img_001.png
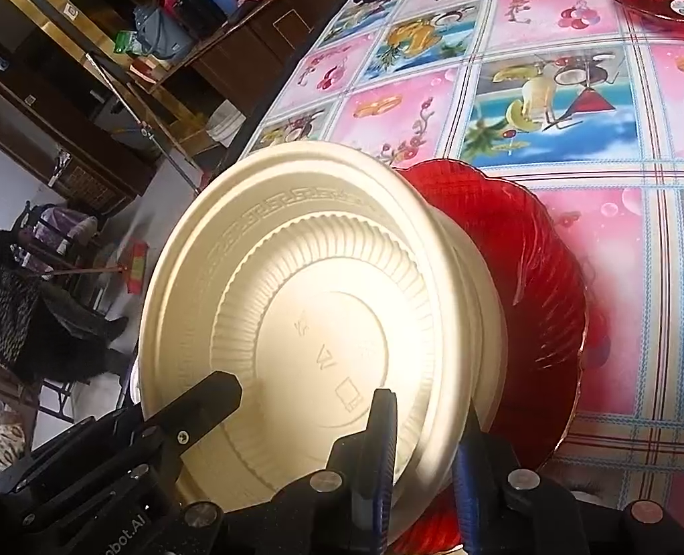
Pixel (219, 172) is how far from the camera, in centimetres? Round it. 51
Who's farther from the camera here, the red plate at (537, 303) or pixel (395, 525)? red plate at (537, 303)
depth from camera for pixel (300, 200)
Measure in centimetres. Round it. 16
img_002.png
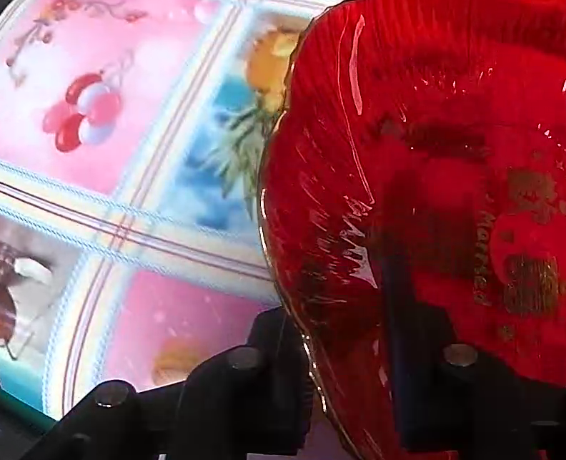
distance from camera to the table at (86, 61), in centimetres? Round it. 20
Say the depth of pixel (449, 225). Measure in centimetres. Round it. 15
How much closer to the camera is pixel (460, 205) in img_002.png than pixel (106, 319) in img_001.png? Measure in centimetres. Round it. 256
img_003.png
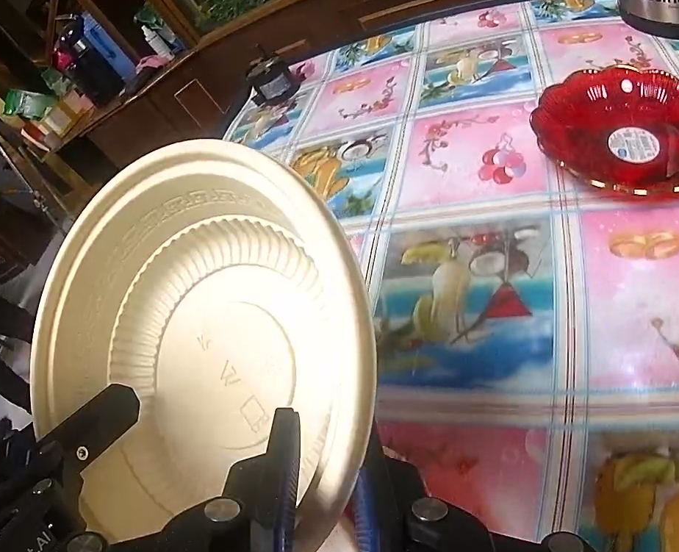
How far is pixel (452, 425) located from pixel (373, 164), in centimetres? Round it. 26
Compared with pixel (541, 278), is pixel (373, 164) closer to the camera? No.
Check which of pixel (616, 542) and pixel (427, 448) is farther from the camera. pixel (427, 448)
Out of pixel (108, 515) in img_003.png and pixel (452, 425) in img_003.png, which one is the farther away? pixel (452, 425) in img_003.png
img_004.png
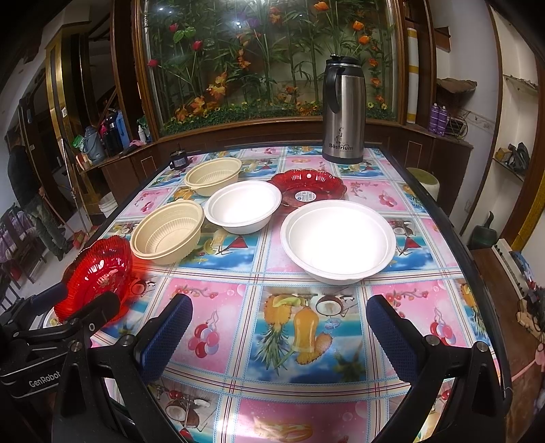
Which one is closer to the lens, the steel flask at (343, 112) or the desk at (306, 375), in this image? desk
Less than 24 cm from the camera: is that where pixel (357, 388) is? Yes.
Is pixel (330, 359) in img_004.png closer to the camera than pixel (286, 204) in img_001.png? No.
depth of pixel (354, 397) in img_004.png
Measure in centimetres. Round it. 15
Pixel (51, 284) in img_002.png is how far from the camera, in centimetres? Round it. 15
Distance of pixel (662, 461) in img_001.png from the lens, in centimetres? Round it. 12
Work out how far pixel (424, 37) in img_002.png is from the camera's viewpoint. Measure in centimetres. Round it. 15
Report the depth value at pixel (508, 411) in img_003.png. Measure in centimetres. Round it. 23
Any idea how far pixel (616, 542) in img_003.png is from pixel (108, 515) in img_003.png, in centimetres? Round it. 22
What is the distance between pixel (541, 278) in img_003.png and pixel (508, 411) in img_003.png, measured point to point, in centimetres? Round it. 9
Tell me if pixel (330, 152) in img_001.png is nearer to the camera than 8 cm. No.
